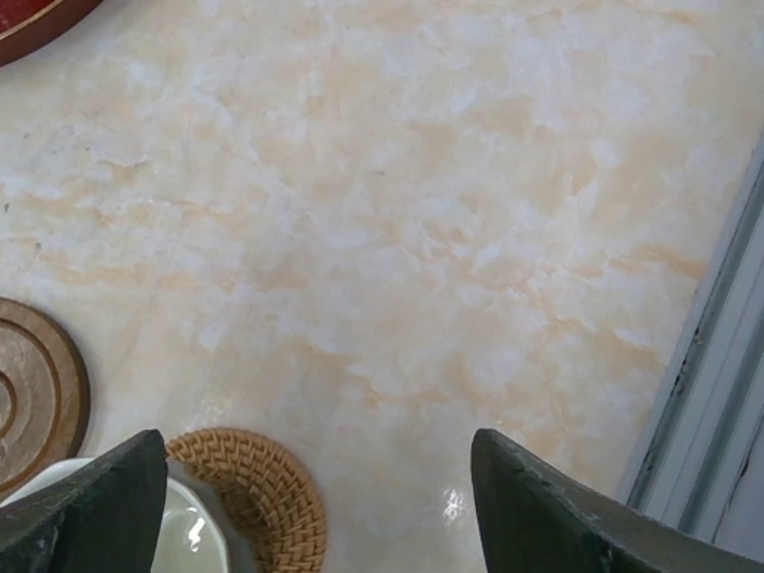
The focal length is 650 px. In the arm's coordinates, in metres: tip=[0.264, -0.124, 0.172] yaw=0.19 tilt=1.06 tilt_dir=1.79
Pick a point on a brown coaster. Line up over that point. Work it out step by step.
Brown coaster: pixel (252, 470)
Where the gripper would land: (342, 468)
Gap right in the image ≈ -0.043 m
Gap up in the image ≈ -0.001 m
Image right, in the arm's axes = (cos(yaw), sin(yaw)) = (cos(0.19), sin(0.19)) = (0.982, 0.189)
Image up, in the arm's axes = (-sin(yaw), cos(yaw)) = (-0.189, 0.982)
Move = gap right × image right + gap up × image up = -0.043 × (0.982, 0.189) + (-0.001) × (-0.189, 0.982) = (-0.042, -0.009) m
Target = tip + move = (0.264, -0.124) + (-0.042, -0.009) = (0.222, -0.133) m
Length of the move = √((-0.042)² + (-0.009)²) = 0.043 m
Lined up before the move (within 0.02 m)? 0.043 ≥ 0.02, so no
